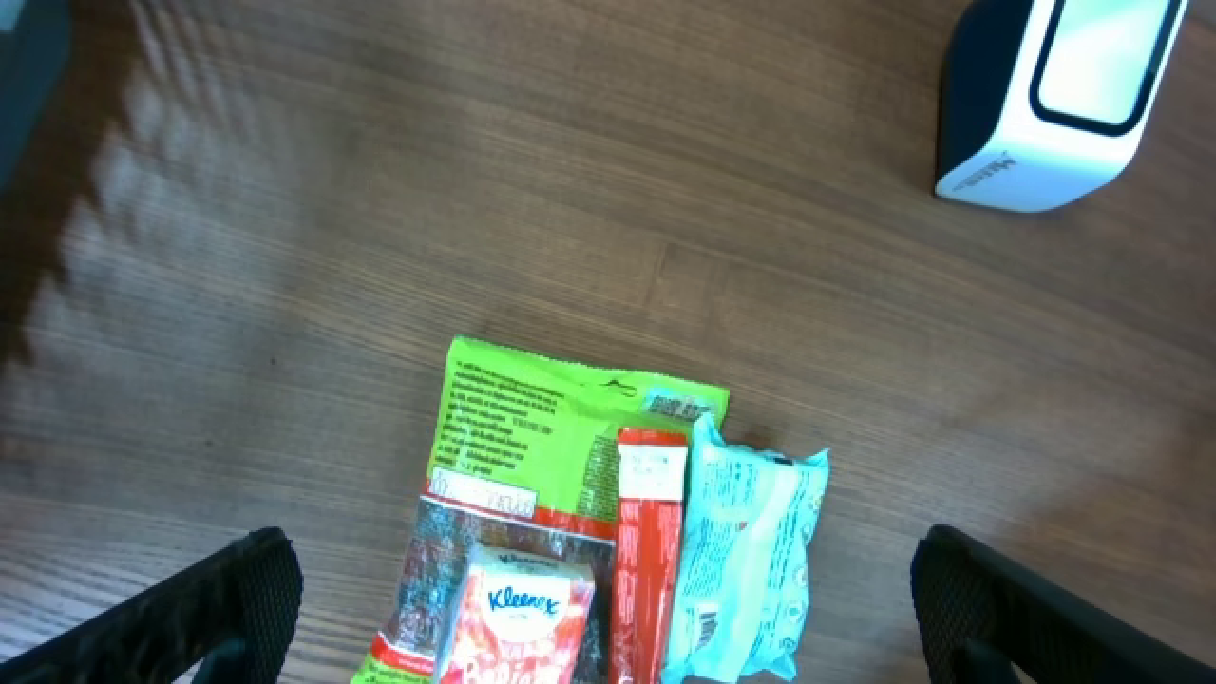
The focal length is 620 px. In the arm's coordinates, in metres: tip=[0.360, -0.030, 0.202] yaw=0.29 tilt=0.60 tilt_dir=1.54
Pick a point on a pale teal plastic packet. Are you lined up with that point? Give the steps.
Pale teal plastic packet: pixel (741, 608)
Where the gripper would land if lowered vertically: (516, 461)
Gap right in the image: about 0.108 m
Gap up in the image: about -0.070 m
Image right, in the arm's axes = (cos(yaw), sin(yaw)) = (cos(0.29), sin(0.29)) = (0.958, 0.286)
Image up, in the arm's axes = (-sin(yaw), cos(yaw)) = (-0.286, 0.958)
Move = gap right * image right + gap up * image up = 0.108 * (0.958, 0.286) + (-0.070) * (-0.286, 0.958) = (0.123, -0.036) m
Goal = tip + move = (0.360, -0.030) + (0.123, -0.036) = (0.483, -0.066) m
Length of the move = sqrt(0.123^2 + (-0.036)^2) = 0.128 m
Lined up (within 0.02 m)? 0.128 >= 0.02, so no
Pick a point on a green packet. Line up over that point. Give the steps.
Green packet: pixel (534, 409)
Where the gripper would land if lowered vertically: (516, 461)
Gap right in the image: about 0.007 m
Gap up in the image: about 0.024 m
Image right, in the arm's axes = (cos(yaw), sin(yaw)) = (cos(0.29), sin(0.29)) = (0.958, 0.286)
Image up, in the arm's axes = (-sin(yaw), cos(yaw)) = (-0.286, 0.958)
Move = gap right * image right + gap up * image up = 0.007 * (0.958, 0.286) + 0.024 * (-0.286, 0.958) = (0.000, 0.025) m
Goal = tip + move = (0.360, -0.030) + (0.000, 0.025) = (0.360, -0.005) m
Length of the move = sqrt(0.000^2 + 0.025^2) = 0.025 m
Lined up before the move (within 0.02 m)? 0.025 >= 0.02, so no
